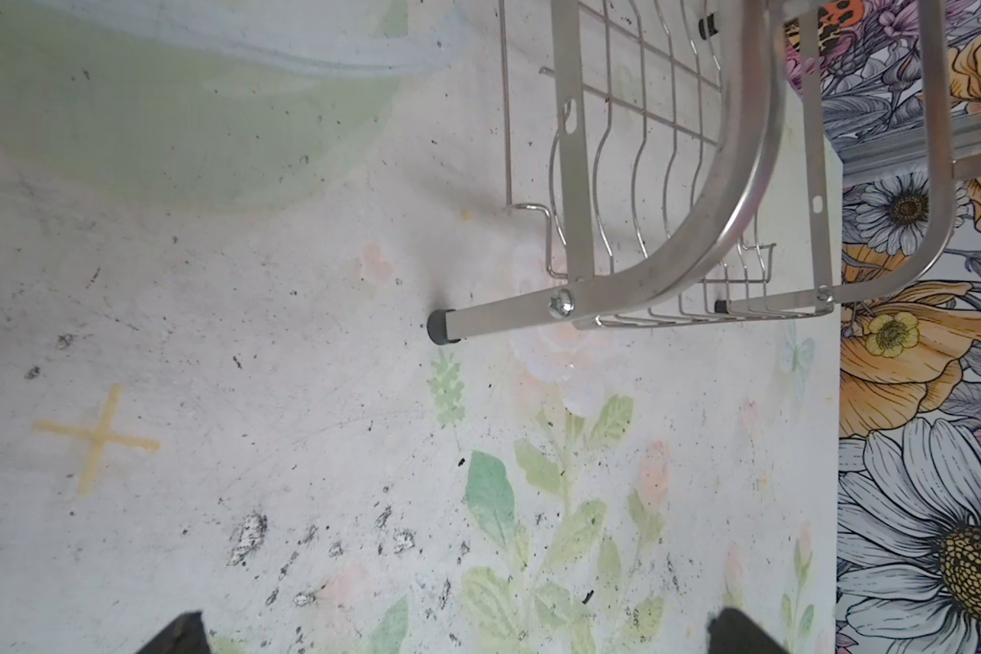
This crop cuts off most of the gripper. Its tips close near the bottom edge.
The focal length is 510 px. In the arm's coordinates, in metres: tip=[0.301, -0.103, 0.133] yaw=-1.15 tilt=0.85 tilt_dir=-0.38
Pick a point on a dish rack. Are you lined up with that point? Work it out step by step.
Dish rack: at (697, 228)
Where the gripper would land if it went straight down: (245, 523)
Error right in the image ~ 0.076 m
Error up in the image ~ 0.087 m
Image right, in the arm's axes = (cos(yaw), sin(yaw)) = (cos(-1.15), sin(-1.15)) = (0.408, -0.913)
Image up, in the arm's axes = (-sin(yaw), cos(yaw)) = (0.913, 0.408)
Move = error right * image right + error up * image up = 0.076 * (0.408, -0.913) + 0.087 * (0.913, 0.408) = (0.110, -0.034) m
New position = tip + move = (0.301, -0.103) + (0.110, -0.034) = (0.411, -0.137) m
Distance to move = sqrt(0.110**2 + (-0.034)**2) = 0.115 m
Lined up (within 0.02 m)? 0.115 >= 0.02, so no
